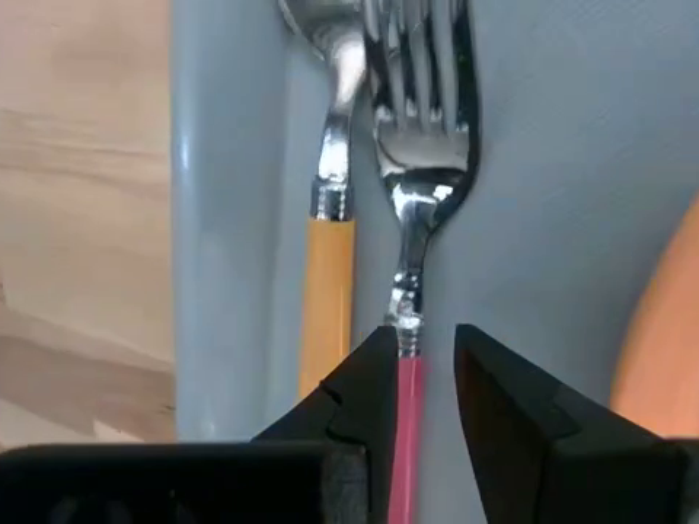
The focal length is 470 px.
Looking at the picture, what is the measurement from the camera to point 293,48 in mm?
121

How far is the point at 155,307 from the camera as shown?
177 mm

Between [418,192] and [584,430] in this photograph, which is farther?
[418,192]

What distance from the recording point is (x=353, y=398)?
69 millimetres

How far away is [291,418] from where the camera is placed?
0.209 feet

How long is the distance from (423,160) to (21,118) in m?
0.157

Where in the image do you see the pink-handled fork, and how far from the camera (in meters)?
[420, 88], 0.105 meters

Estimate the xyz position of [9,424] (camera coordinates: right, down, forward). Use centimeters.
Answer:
(-17.6, 8.5, 25.7)

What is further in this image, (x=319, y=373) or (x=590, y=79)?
(x=319, y=373)

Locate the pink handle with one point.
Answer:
(407, 424)

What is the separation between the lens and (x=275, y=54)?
12.0 centimetres

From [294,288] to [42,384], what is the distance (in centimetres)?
16.2

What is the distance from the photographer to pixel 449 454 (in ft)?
0.445

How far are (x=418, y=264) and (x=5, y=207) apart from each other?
180mm

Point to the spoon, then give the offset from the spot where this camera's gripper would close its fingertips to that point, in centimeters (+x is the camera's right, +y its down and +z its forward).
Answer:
[326, 248], offset (-2.5, -2.2, 1.4)

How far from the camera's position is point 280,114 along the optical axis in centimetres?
12.6

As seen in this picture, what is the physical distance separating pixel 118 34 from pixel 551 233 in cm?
13.9

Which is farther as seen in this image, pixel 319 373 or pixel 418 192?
pixel 319 373

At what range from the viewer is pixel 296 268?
140 mm

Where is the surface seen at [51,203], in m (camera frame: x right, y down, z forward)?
(-0.112, -0.022, 0.186)
